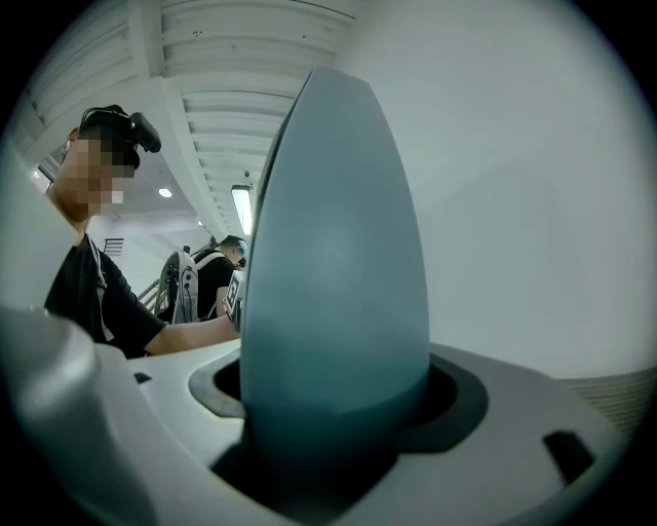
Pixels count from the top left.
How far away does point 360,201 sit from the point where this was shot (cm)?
Close to 8.6 centimeters.
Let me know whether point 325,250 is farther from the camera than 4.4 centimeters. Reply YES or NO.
YES.
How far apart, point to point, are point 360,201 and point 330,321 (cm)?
Best guess: 6.6 centimeters.
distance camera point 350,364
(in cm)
Roughly 6.2 centimeters.
